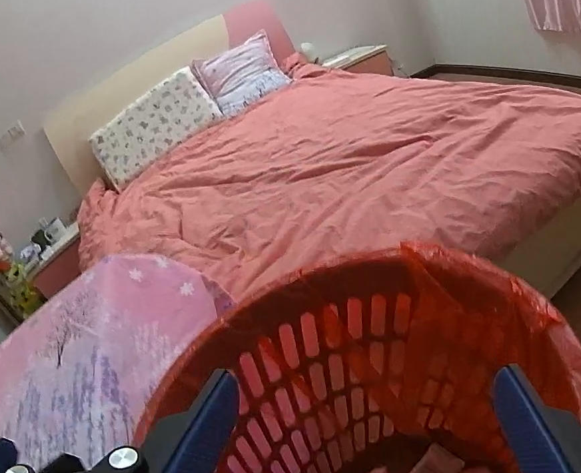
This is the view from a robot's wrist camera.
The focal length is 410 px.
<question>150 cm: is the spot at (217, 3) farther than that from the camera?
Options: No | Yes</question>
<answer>Yes</answer>
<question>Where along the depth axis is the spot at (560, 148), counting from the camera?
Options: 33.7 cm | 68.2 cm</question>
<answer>68.2 cm</answer>
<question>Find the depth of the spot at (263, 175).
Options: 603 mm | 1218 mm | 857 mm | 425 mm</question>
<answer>1218 mm</answer>
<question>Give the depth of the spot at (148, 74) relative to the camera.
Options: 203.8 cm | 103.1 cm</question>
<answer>203.8 cm</answer>
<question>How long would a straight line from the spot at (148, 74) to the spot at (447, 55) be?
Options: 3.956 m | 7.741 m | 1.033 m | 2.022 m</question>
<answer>2.022 m</answer>
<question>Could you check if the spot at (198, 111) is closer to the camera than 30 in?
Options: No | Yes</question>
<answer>No</answer>
